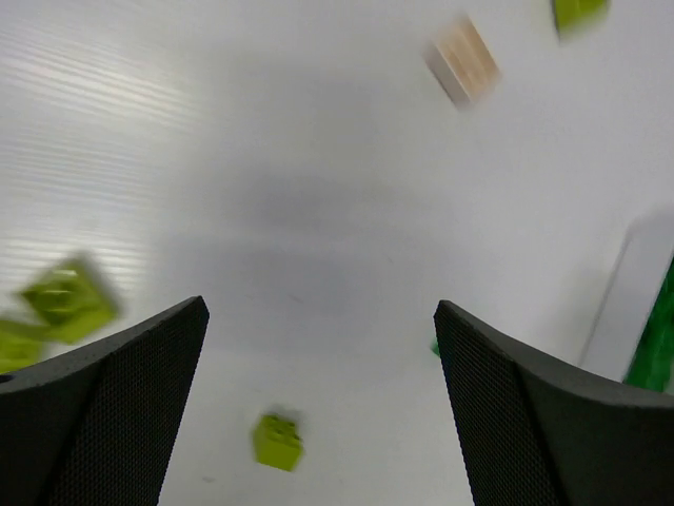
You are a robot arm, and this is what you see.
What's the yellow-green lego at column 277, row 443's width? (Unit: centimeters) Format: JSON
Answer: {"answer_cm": 4}
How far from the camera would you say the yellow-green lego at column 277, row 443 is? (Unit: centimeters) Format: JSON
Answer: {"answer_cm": 30}
